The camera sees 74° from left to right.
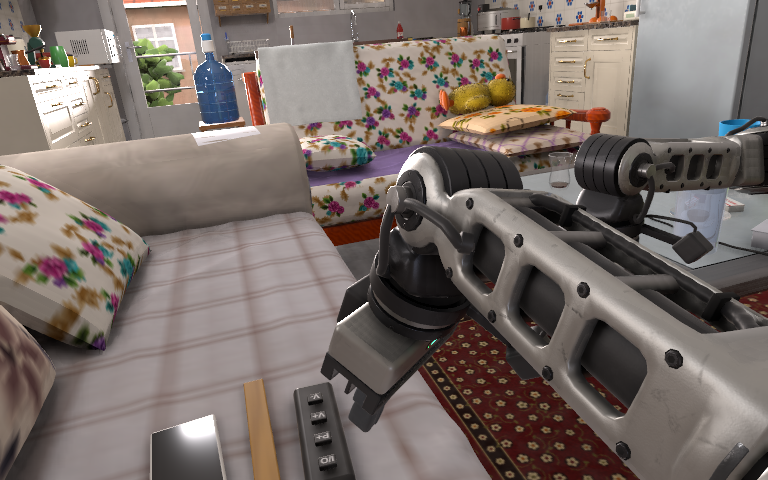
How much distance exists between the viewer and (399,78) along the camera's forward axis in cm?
239.9

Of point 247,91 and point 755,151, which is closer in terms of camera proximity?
point 755,151

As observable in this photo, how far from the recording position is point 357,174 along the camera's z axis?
1964 millimetres

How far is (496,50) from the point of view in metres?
2.537

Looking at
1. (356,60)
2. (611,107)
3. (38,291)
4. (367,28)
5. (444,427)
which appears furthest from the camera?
(367,28)

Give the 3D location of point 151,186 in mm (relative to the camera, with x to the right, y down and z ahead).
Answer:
(-587, -135, 1300)

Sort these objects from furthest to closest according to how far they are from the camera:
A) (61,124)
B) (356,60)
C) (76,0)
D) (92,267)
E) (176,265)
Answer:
(76,0), (61,124), (356,60), (176,265), (92,267)

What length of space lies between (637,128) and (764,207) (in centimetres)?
246.1

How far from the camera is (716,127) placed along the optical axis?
108.01 inches

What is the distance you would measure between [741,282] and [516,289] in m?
0.733

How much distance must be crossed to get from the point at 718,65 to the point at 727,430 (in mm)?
3166

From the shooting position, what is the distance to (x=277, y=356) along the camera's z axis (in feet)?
2.474

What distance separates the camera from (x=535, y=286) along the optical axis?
8.55 inches

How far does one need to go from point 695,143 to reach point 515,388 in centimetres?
94.9

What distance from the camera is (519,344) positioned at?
216 millimetres

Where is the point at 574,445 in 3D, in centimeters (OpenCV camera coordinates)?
(43.2, 46.6, 116.6)

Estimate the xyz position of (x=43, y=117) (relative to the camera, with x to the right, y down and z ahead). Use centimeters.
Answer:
(-191.3, -68.8, 289.0)

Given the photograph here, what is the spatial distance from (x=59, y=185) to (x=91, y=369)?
68.5 centimetres

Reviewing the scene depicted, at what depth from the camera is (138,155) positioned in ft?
4.343

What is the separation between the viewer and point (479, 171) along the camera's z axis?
0.911ft

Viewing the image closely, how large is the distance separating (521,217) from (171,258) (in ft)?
3.577

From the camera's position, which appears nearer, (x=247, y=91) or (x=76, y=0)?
(x=247, y=91)

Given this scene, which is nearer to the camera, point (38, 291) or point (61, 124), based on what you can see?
point (38, 291)
